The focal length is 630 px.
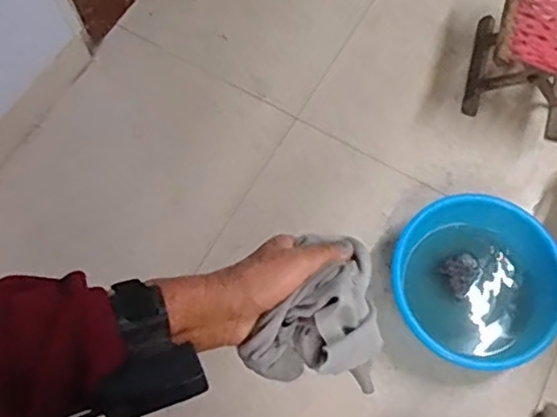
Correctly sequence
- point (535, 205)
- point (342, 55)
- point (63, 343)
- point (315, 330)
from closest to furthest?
point (63, 343) < point (315, 330) < point (535, 205) < point (342, 55)

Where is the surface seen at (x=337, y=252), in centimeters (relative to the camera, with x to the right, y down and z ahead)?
(5.0, 3.7, 52.8)

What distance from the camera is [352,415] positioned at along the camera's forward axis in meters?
1.393

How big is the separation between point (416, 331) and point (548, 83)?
0.763m

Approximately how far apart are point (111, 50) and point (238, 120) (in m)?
0.412

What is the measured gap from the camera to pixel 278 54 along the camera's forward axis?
5.842ft

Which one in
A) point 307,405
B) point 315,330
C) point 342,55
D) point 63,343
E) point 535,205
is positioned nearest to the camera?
point 63,343

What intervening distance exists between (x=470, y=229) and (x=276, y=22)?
86.3 centimetres

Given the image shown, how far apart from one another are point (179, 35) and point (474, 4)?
0.869m

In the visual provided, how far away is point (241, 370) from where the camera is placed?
4.609ft

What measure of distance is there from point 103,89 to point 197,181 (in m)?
0.356

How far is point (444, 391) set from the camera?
4.585 feet

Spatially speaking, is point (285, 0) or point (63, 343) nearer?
point (63, 343)

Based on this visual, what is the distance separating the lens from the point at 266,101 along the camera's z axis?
169.1 centimetres

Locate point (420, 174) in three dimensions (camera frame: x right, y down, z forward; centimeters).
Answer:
(36.3, -8.6, 158.8)

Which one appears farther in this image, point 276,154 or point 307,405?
point 276,154

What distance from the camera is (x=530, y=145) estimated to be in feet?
5.401

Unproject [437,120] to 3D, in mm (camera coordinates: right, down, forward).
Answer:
(429, -237, 1669)

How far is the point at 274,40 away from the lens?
1808mm

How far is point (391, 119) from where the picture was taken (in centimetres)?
167.5

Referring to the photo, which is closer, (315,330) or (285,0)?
(315,330)

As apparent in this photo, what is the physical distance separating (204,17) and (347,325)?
59.49 inches

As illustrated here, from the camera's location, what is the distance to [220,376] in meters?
1.391
